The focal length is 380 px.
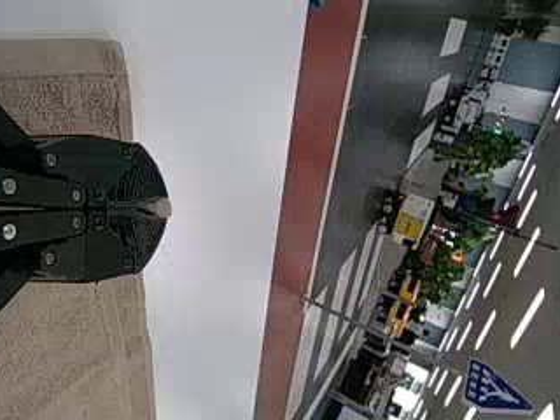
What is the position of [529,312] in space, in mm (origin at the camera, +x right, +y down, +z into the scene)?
(4205, 1727, 6205)

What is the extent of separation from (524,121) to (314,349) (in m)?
12.44

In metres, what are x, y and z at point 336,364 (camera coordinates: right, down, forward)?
(1.099, 2.979, 7.248)

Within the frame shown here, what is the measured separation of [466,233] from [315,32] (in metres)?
12.43

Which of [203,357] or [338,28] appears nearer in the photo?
[203,357]

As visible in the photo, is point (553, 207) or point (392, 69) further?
point (553, 207)

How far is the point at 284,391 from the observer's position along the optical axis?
176.82 inches

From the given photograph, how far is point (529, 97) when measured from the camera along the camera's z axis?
1280.5cm

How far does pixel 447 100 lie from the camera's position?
8061 millimetres

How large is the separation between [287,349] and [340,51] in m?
2.95

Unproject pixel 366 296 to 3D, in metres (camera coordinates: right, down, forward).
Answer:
(1.668, 1.663, 7.231)

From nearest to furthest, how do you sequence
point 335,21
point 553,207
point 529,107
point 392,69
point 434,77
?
point 335,21
point 392,69
point 434,77
point 553,207
point 529,107

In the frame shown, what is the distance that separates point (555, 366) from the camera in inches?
175.62

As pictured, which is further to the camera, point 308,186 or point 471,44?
point 471,44

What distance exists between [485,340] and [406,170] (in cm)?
521.9

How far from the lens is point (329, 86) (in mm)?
2575

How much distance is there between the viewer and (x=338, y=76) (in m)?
2.63

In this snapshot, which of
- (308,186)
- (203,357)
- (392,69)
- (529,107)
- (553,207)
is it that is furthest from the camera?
(529,107)

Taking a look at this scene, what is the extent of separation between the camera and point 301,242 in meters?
3.21

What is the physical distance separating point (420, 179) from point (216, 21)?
7922 mm

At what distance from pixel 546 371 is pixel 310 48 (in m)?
5.07

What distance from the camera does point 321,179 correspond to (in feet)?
10.06

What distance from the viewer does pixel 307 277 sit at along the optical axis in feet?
12.15
